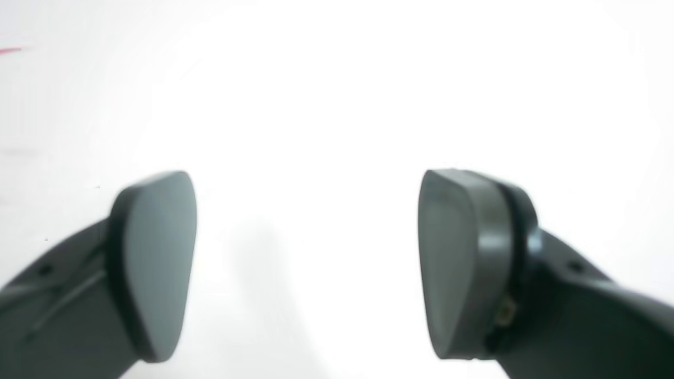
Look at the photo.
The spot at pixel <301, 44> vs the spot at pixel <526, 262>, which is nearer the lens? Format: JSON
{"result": "spot at pixel <526, 262>"}
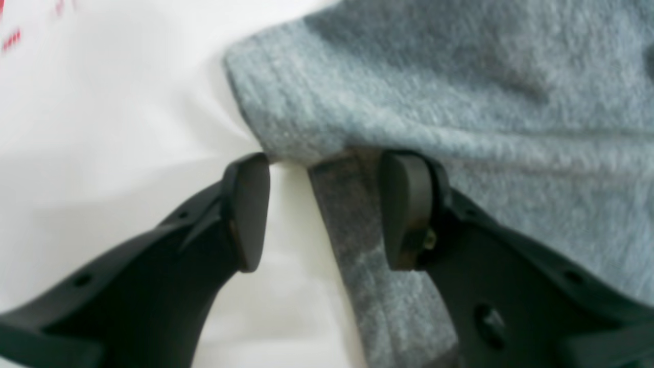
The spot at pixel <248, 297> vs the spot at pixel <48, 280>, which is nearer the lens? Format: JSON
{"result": "spot at pixel <248, 297>"}
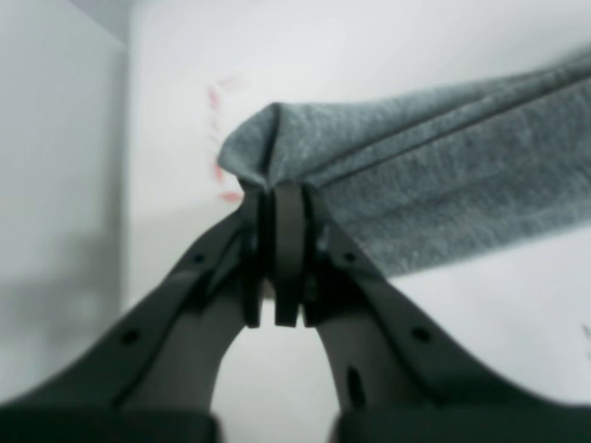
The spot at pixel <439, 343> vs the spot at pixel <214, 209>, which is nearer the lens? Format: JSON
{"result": "spot at pixel <439, 343>"}
